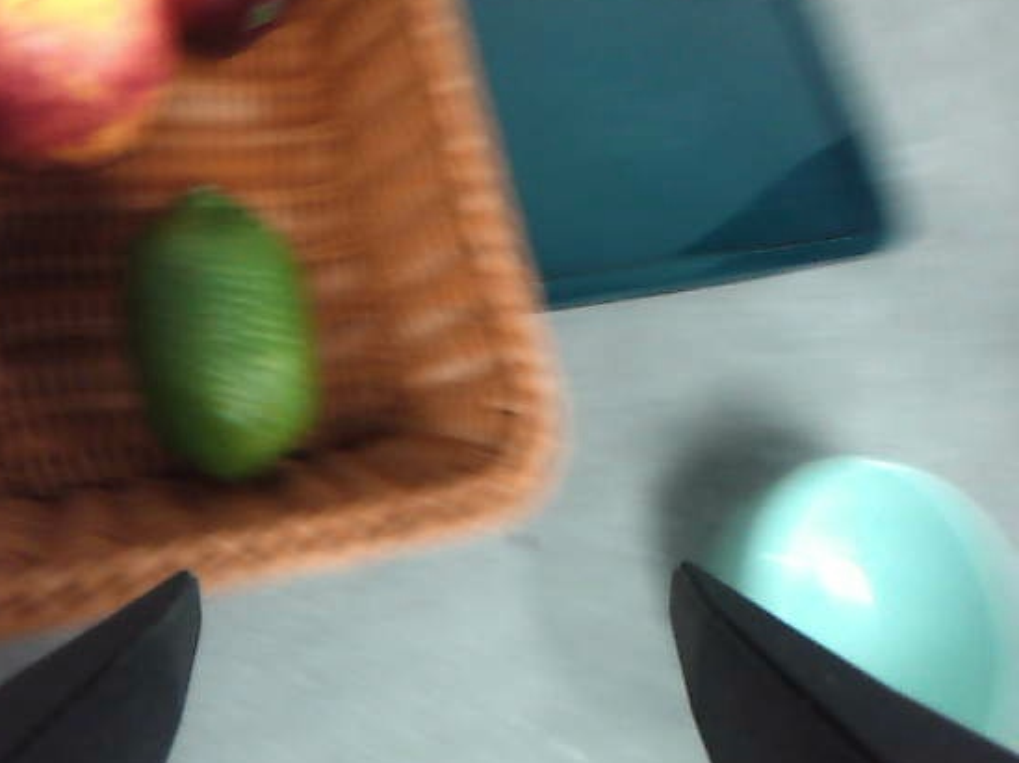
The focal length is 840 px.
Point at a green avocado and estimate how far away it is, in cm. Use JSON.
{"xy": [216, 294], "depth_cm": 23.9}
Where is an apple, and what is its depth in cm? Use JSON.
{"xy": [43, 39], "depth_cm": 21.3}
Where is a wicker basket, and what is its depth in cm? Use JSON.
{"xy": [10, 500], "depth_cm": 24.8}
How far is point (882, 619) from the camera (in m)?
0.352
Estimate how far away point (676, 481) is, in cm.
33.7
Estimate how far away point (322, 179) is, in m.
0.309
